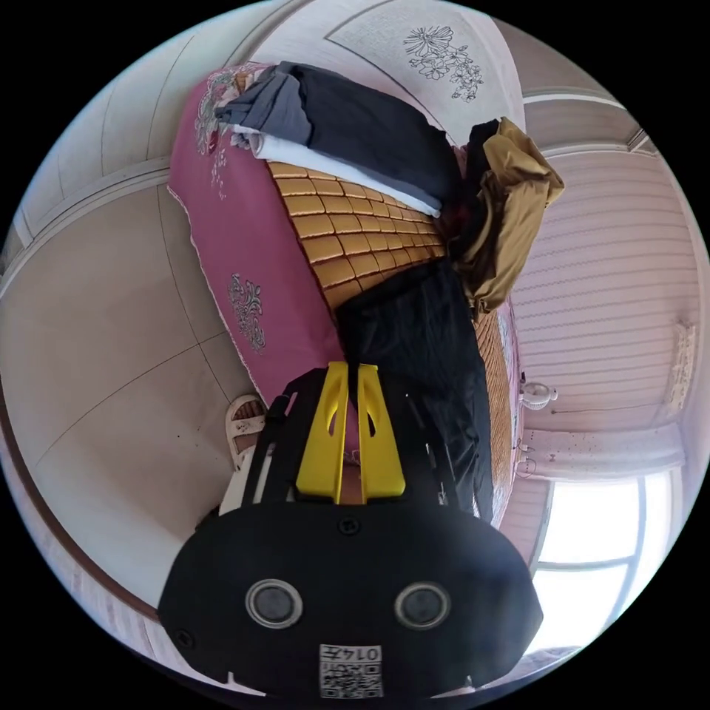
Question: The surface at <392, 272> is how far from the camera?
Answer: 23 cm

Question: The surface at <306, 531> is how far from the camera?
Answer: 4 cm

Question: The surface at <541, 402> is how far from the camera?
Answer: 110 cm

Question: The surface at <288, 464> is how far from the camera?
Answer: 7 cm

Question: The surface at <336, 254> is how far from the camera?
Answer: 17 cm

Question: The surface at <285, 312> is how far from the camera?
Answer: 19 cm

